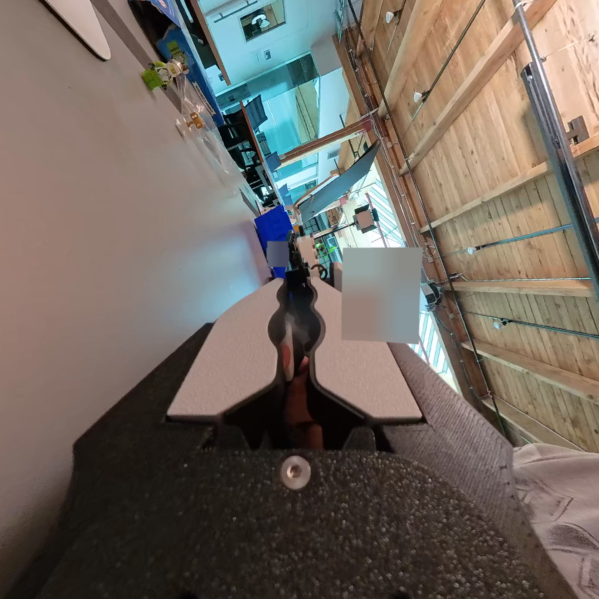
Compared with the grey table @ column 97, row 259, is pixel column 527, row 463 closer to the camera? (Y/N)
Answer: N
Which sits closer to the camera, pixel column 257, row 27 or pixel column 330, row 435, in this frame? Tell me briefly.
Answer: That would be pixel column 330, row 435.
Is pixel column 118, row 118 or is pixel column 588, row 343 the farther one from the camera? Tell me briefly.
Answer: Pixel column 588, row 343 lies farther out.
